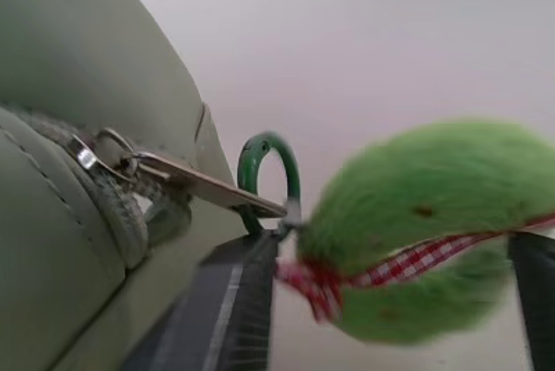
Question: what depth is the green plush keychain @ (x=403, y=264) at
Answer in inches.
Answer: 4.1

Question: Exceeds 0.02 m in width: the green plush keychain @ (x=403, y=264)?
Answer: Yes.

